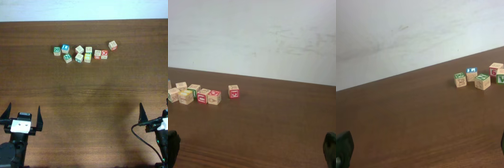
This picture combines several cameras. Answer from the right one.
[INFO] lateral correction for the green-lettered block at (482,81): Right by 6 inches
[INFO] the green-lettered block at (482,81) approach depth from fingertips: 11 inches
